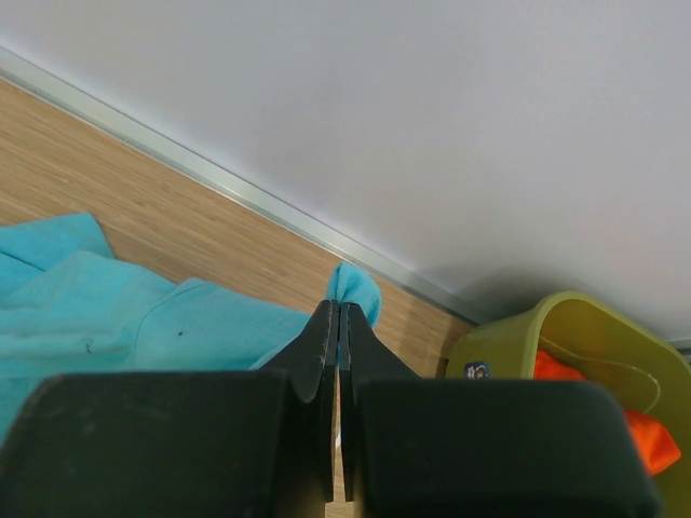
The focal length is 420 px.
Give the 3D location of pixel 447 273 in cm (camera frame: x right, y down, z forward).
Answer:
(13.1, 1.9, 55.1)

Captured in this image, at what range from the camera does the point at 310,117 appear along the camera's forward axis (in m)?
0.383

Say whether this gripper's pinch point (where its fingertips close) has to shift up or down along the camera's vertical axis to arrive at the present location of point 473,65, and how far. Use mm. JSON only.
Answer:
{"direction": "up", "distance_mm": 152}

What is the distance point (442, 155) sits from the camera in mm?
373

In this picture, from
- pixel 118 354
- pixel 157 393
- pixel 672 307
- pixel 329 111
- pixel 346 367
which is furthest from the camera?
pixel 672 307

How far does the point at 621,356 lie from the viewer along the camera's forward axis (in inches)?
20.44

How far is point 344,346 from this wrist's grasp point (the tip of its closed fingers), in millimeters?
50

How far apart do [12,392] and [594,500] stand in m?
0.427

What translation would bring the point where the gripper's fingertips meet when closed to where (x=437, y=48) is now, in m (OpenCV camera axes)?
(0.065, -0.162, 0.138)

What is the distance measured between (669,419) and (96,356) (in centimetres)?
60.8

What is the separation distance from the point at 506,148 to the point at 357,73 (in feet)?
0.440

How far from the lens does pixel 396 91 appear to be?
1.079 feet

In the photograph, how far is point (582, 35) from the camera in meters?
0.251

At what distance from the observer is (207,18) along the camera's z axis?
325 millimetres

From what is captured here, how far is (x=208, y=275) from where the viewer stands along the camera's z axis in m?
0.446

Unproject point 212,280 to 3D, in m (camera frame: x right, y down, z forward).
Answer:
(-0.142, 0.023, 0.446)

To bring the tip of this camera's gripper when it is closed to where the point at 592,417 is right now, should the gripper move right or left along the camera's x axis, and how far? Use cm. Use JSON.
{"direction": "right", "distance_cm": 2.2}

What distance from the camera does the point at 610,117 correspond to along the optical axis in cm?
29.0

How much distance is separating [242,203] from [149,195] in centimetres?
10.3

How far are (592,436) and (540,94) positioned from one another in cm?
31.3

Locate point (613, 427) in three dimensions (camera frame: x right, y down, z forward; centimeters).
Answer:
(2.0, 1.3, 3.2)

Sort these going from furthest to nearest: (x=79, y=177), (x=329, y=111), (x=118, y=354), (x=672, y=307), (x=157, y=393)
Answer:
(x=672, y=307) > (x=79, y=177) > (x=329, y=111) > (x=118, y=354) > (x=157, y=393)

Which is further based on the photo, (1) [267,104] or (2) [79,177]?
(2) [79,177]

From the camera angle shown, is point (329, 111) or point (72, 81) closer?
point (329, 111)

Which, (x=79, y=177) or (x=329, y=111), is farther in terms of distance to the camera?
(x=79, y=177)

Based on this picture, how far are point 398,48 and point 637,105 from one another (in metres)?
0.164

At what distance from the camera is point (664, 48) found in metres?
0.243
